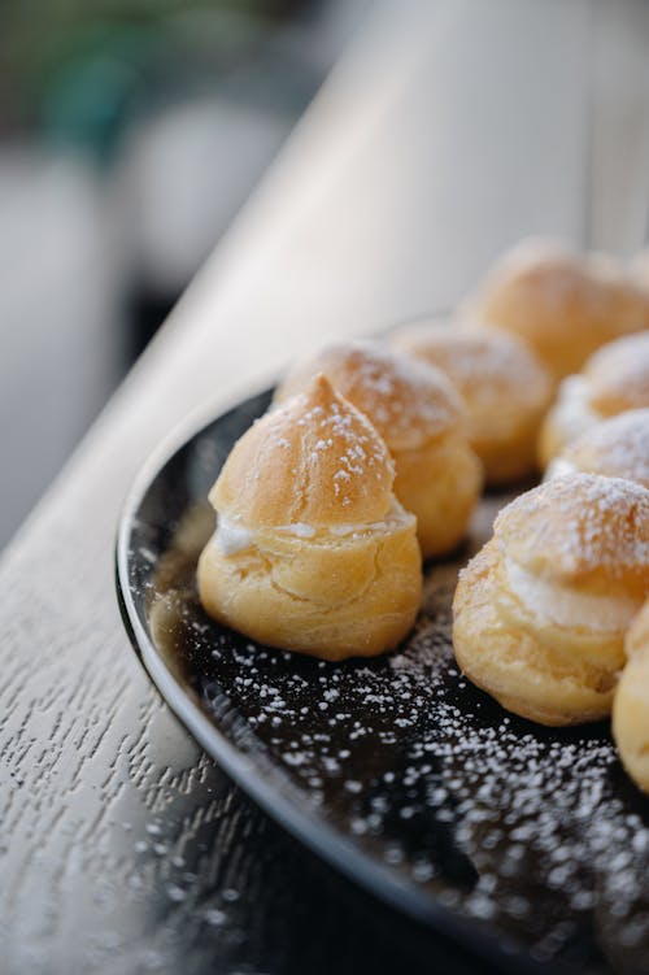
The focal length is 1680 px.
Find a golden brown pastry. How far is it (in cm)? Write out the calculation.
Position in the image: (313, 535)
Opposite edges: (295, 397), (326, 657)
Span in the image = √((326 - 295)² + (657 - 397)²) = 262 px
Physical span ≈ 5.4 cm
Depth = focal length · physical span / span in the image = 1680 · 5.4 / 262 = 34.6 cm
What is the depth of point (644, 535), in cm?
32.2
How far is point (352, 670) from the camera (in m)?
0.348
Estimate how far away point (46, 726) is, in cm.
34.3
